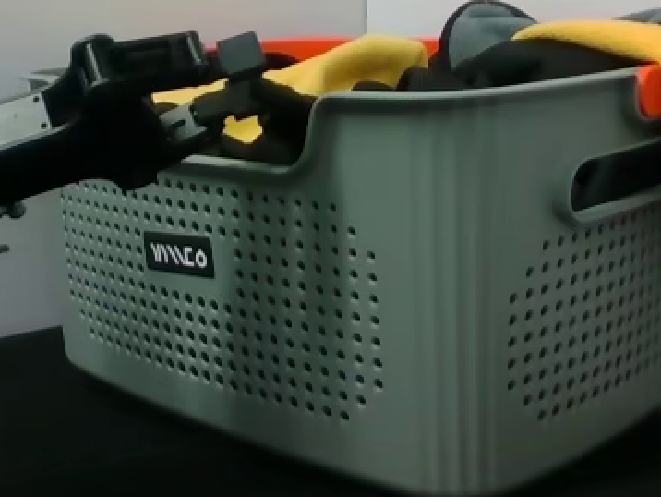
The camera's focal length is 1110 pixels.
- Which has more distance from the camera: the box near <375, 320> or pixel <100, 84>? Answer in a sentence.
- When pixel <100, 84> and the box near <375, 320> are compared by camera distance, the farther is the box near <375, 320>.
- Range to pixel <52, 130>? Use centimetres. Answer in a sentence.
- Measured from the camera, pixel <52, 130> is 43.5 centimetres away.
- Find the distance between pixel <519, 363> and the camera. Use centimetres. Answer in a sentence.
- The distance from the camera to pixel <519, 363> is 52.5 centimetres.
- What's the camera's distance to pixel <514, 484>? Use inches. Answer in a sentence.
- From where the picture was taken, pixel <514, 484> is about 21.4 inches away.
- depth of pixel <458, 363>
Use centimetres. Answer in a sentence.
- In this image, the depth of pixel <458, 363> is roughly 50.8 centimetres.
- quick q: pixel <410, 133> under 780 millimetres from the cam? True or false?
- true
